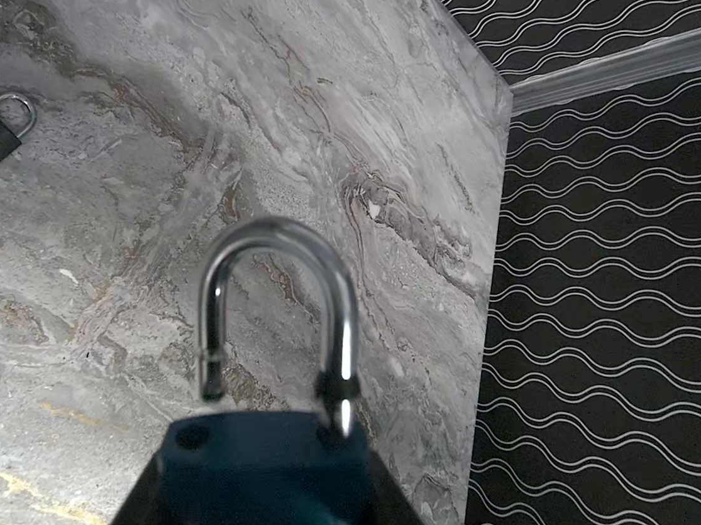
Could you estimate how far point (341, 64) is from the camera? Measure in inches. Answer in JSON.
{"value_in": 17.9}
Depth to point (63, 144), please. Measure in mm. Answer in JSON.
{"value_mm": 253}
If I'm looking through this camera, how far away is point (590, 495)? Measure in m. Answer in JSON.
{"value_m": 0.605}
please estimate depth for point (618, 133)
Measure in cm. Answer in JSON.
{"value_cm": 70.9}
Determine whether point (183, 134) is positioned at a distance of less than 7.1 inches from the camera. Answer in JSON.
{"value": false}
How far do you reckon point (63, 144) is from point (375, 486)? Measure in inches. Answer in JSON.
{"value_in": 11.2}
